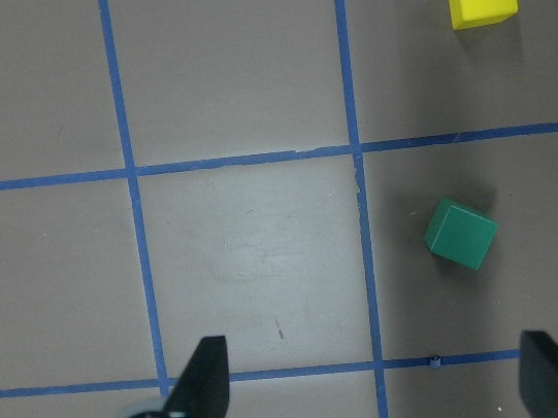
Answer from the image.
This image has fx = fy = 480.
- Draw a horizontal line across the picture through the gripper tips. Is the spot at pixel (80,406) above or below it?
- Below
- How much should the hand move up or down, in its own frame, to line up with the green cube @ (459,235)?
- Down: 3.4 cm
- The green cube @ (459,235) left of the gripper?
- No
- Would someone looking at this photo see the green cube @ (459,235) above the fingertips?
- Yes
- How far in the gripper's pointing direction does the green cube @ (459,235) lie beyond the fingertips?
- 28.9 cm
